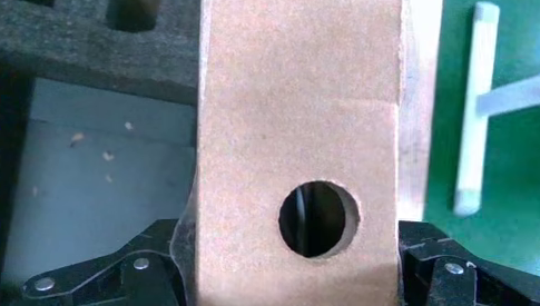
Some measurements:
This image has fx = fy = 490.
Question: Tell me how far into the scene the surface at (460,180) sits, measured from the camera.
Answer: I'd say 0.570 m.

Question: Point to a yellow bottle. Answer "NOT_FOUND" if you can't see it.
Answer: NOT_FOUND

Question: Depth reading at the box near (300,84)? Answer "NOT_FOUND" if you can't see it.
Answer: 0.120 m from the camera.

